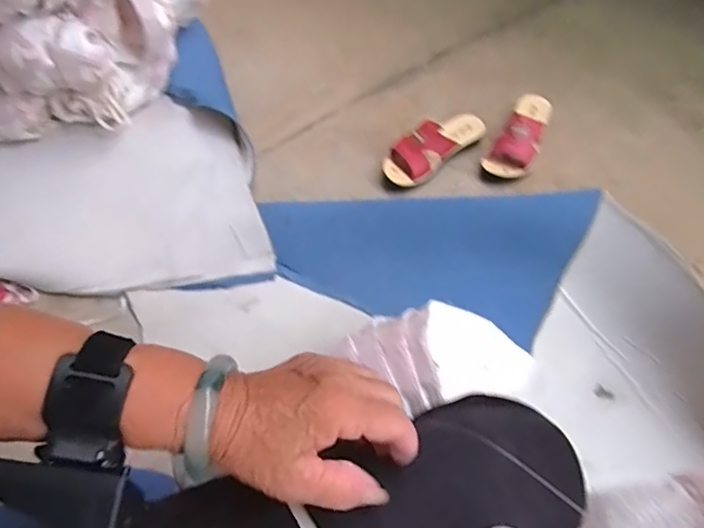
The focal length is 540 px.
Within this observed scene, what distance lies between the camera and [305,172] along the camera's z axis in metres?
1.04

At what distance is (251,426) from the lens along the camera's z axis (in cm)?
27.2

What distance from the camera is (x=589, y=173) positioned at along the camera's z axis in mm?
1037

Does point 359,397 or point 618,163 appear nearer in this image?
point 359,397

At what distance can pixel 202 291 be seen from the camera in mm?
893

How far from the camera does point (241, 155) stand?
1.00 metres

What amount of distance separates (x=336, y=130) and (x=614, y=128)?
0.56m

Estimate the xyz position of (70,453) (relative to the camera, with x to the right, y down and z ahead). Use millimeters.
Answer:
(-140, 94, 267)

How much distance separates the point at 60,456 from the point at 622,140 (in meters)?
1.11

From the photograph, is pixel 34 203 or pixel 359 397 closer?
pixel 359 397

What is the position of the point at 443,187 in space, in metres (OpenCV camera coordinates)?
(0.170, -0.142, 1.002)

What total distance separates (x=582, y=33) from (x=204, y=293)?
1.01 meters

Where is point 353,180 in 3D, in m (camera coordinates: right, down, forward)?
(0.003, -0.162, 1.035)

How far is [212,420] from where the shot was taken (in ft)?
0.90

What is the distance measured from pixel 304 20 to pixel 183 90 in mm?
552

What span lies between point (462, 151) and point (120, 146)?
65.9cm

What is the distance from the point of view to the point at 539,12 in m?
1.25

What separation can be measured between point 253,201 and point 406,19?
75.7 cm

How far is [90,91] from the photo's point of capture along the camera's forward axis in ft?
3.30

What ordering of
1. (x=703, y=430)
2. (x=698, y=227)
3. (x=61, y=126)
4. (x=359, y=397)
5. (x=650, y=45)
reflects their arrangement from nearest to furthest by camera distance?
(x=359, y=397), (x=703, y=430), (x=698, y=227), (x=61, y=126), (x=650, y=45)

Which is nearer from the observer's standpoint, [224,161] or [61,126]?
[224,161]

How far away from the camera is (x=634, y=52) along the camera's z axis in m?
1.19

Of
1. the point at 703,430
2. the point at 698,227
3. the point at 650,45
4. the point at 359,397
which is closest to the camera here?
the point at 359,397
